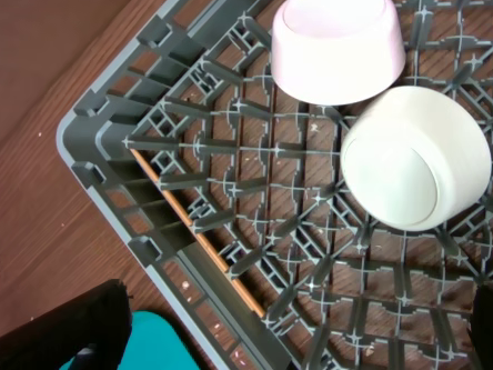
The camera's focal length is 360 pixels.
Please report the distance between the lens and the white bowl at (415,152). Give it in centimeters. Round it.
About 25 centimeters.

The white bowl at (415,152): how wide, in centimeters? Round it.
About 10 centimeters.

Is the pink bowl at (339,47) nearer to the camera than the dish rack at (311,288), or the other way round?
The pink bowl.

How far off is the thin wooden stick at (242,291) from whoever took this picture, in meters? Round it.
About 0.39 meters.

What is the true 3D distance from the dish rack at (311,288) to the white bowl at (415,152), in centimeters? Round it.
About 21 centimeters.

